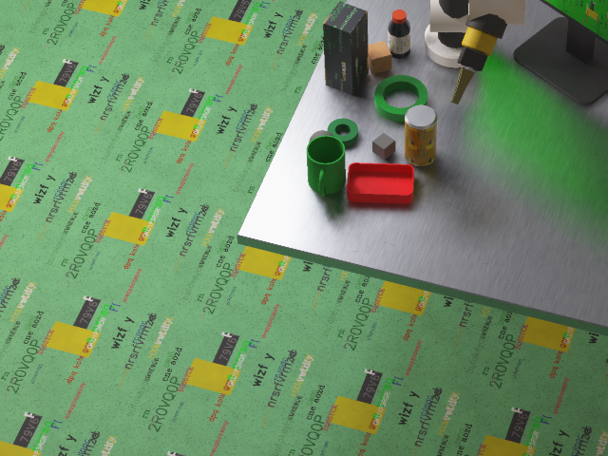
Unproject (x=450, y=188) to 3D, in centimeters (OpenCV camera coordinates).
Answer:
(29.9, -8.0, 457.7)

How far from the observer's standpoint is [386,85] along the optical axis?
4732 mm

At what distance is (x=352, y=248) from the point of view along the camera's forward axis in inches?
176.63

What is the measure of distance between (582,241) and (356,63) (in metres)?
0.62

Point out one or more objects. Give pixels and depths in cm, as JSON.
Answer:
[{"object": "block", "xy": [384, 145], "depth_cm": 461.2}, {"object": "bottle", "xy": [399, 35], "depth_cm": 475.7}]

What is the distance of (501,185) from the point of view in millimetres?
4577

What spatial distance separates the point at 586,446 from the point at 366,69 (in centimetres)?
97.4

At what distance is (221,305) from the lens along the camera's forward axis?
5.25m

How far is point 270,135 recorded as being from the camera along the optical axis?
5576mm

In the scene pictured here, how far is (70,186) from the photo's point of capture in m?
5.49

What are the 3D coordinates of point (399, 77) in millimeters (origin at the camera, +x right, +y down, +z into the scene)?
(201, -318, 4744)

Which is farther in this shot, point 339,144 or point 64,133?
point 64,133

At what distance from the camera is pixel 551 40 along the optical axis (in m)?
4.82

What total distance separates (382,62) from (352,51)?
0.423 feet

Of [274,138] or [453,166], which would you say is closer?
[453,166]

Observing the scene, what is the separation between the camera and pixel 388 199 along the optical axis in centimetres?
455.0

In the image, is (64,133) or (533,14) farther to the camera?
(64,133)

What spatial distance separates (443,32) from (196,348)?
0.97m
